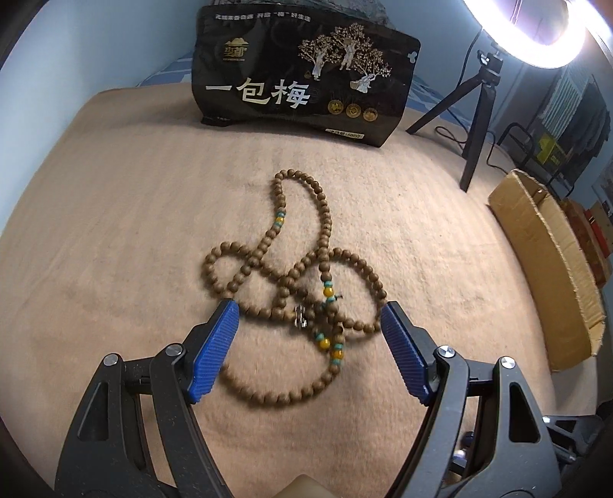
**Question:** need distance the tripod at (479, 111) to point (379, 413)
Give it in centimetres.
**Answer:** From the tripod at (479, 111) to point (379, 413) it is 34.7 cm.

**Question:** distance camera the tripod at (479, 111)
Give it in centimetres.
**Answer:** The range from the camera to the tripod at (479, 111) is 21.4 cm.

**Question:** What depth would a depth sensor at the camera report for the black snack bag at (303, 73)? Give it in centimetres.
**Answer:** The black snack bag at (303, 73) is at a depth of 19.5 cm.

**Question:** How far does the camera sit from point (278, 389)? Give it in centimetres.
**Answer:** Point (278, 389) has a depth from the camera of 10.5 cm.

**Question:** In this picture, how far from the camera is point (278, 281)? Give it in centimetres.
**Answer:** Along the camera's viewing axis, point (278, 281) is 14.1 cm out.

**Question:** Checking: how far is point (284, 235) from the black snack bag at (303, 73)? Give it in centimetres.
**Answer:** Measured in 3D, the distance from point (284, 235) to the black snack bag at (303, 73) is 16.9 cm.

